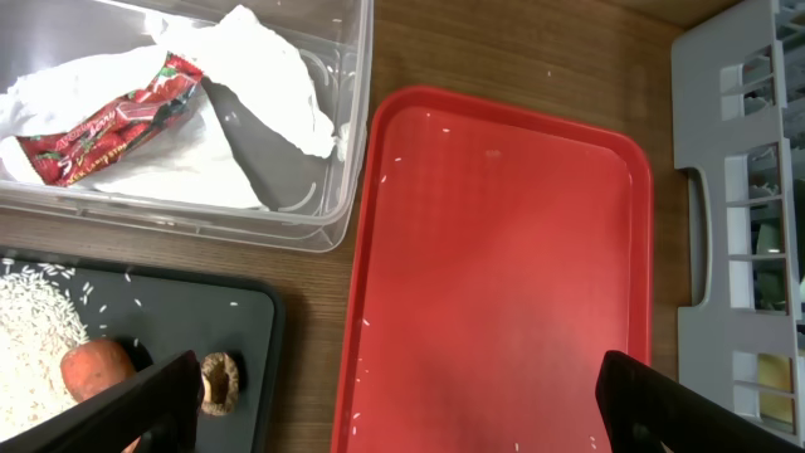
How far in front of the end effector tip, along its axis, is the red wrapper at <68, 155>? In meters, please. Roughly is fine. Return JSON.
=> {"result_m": 0.20}
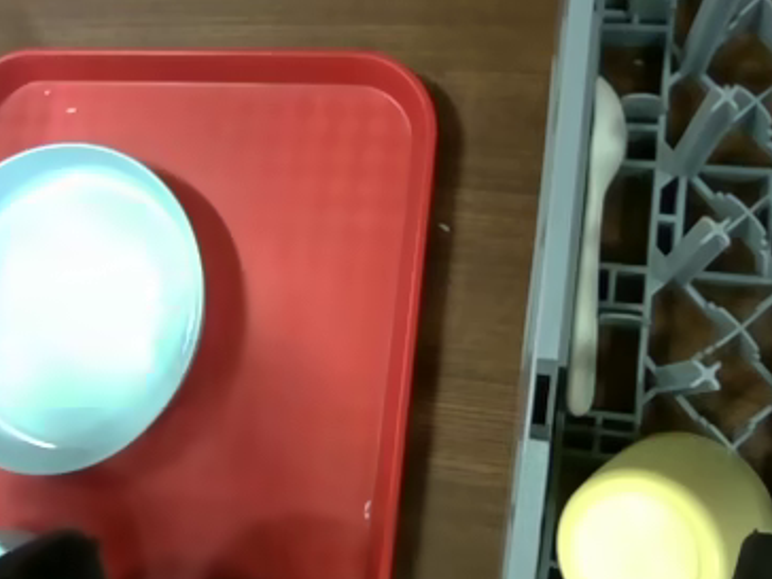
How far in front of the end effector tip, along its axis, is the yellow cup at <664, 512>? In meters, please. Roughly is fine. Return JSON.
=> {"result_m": 0.11}
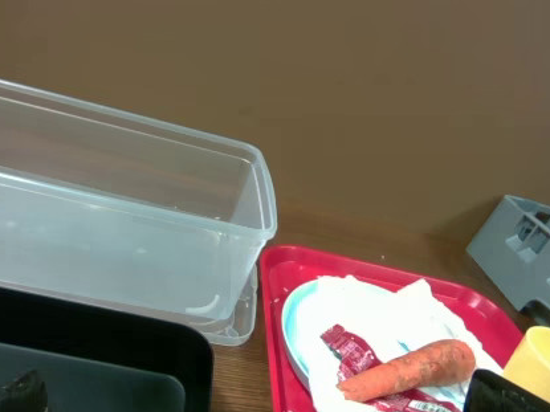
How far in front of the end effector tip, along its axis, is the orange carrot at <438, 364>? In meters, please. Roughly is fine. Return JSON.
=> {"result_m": 0.20}
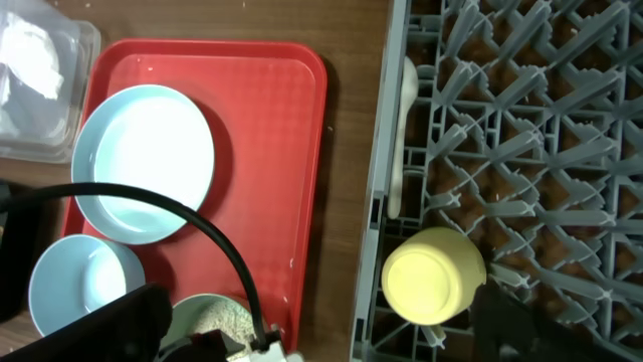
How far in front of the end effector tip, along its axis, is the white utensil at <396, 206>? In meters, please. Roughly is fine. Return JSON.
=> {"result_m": 0.20}
